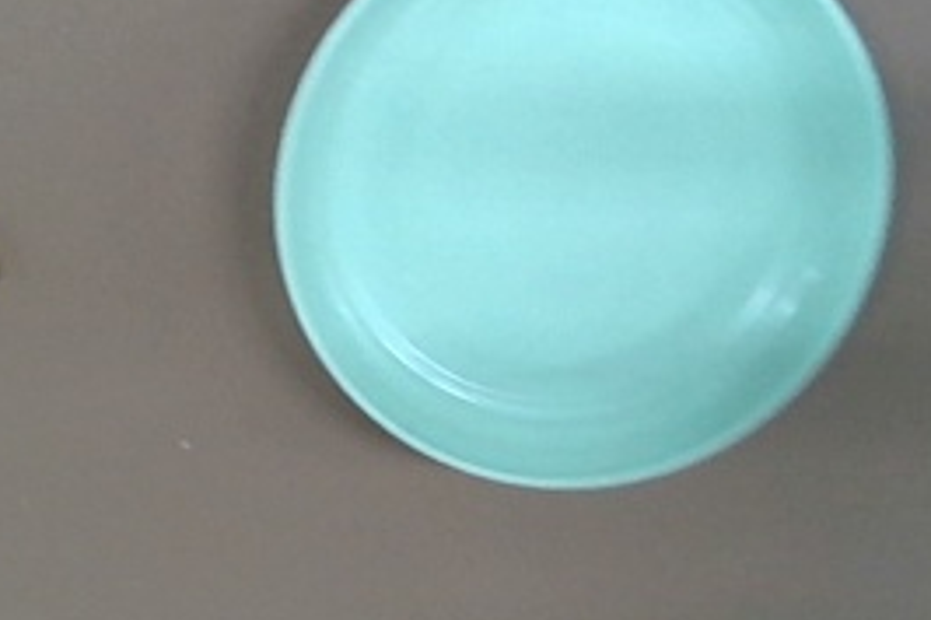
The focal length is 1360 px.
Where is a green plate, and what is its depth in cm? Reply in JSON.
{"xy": [582, 166], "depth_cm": 45.3}
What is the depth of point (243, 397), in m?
0.477
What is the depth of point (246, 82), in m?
0.443
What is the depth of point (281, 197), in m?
0.428
